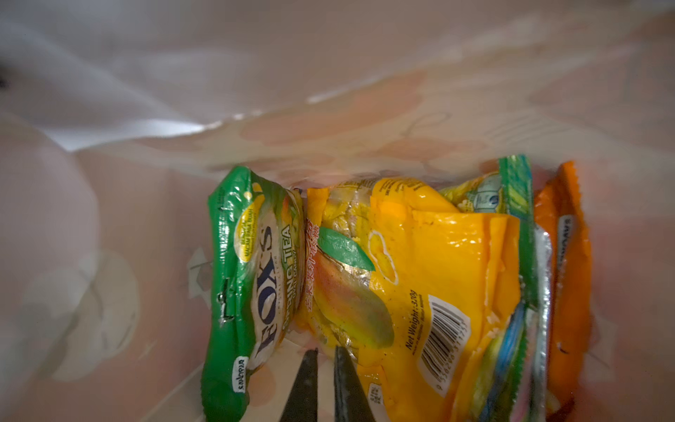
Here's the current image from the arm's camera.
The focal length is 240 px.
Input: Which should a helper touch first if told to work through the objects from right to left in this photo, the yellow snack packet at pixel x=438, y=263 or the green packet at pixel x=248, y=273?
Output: the yellow snack packet
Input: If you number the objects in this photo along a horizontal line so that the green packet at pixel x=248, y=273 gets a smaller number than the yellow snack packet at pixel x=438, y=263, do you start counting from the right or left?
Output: left
